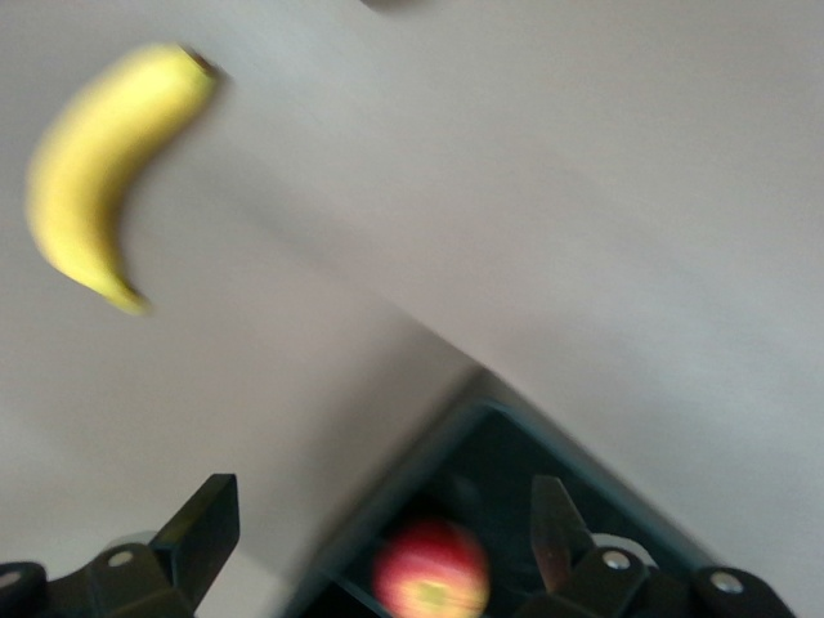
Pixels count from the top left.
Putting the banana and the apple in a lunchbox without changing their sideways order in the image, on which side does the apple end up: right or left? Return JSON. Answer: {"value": "right"}
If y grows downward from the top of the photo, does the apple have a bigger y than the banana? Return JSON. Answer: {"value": "yes"}
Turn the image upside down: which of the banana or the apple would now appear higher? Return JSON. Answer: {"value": "the apple"}
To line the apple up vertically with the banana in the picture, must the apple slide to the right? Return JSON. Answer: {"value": "no"}
